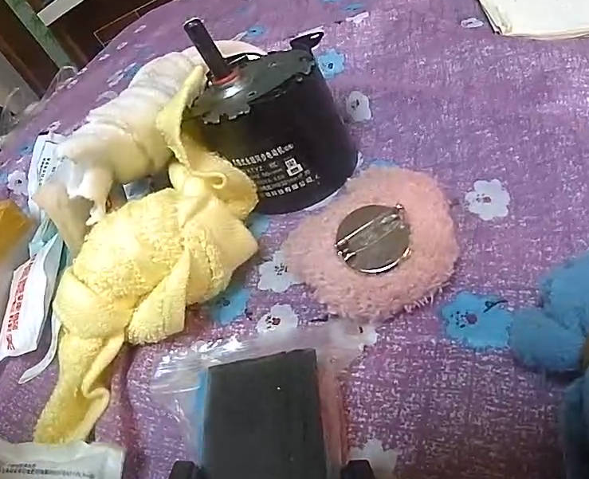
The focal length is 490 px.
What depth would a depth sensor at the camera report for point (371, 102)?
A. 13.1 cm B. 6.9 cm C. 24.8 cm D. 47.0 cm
C
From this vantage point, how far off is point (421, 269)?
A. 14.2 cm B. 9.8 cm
A
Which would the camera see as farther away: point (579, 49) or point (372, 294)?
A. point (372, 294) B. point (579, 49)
B
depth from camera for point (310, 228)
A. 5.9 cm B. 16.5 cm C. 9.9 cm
B
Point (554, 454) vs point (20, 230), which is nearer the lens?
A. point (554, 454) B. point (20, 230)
A
